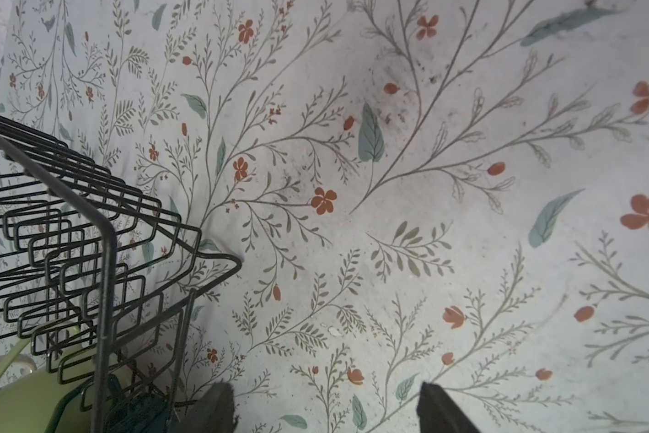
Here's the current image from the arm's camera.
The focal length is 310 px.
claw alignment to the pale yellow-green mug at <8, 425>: left 24.7 centimetres, down 15.1 centimetres
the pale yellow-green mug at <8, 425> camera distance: 24.0 centimetres
